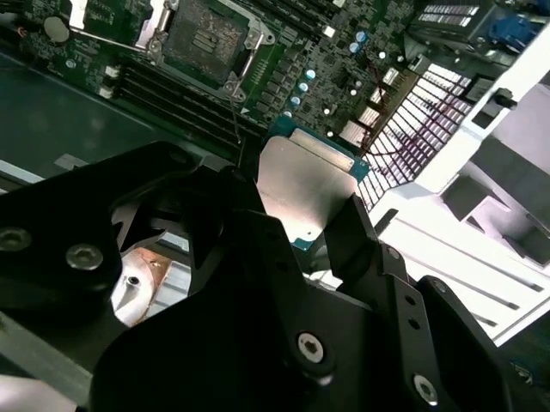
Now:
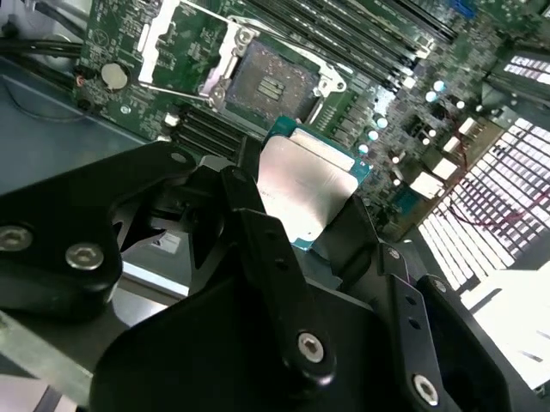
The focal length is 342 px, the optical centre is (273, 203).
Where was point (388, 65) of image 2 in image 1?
[312, 18]
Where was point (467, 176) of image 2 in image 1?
[389, 122]
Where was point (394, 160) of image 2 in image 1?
[326, 112]
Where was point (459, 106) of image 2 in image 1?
[381, 56]
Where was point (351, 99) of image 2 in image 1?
[282, 53]
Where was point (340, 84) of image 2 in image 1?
[270, 37]
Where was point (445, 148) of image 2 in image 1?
[372, 99]
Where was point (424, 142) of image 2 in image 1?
[352, 93]
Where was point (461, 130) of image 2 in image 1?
[386, 81]
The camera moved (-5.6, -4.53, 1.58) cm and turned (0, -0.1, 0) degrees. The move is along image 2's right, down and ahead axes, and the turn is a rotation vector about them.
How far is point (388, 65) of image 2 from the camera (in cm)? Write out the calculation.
Same point in image 1: (312, 18)
Lens distortion: small
Corrected for the turn = (312, 18) rotated by (0, 0.1, 0) degrees = (313, 18)
Parallax in x = 313 − 388 = -75 px
Pixels from centre = 313 − 273 = 40 px
Depth = (focal length × move right − pixels from centre × move ahead) ÷ parallax = (342 × (-5.6) − 40 × 1.58) ÷ (-75) = (-1915.2 − 63.2) ÷ (-75) = -1978.4 ÷ (-75) = 26.4 cm
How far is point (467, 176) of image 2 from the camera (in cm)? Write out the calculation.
Same point in image 1: (389, 122)
Lens distortion: small
Corrected for the turn = (389, 122) rotated by (0, 0.1, 0) degrees = (390, 122)
Parallax in x = 390 − 467 = -77 px
Pixels from centre = 390 − 273 = 117 px
Depth = (focal length × move right − pixels from centre × move ahead) ÷ parallax = (342 × (-5.6) − 117 × 1.58) ÷ (-77) = (-1915.2 − 184.86) ÷ (-77) = -2100.06 ÷ (-77) = 27.3 cm
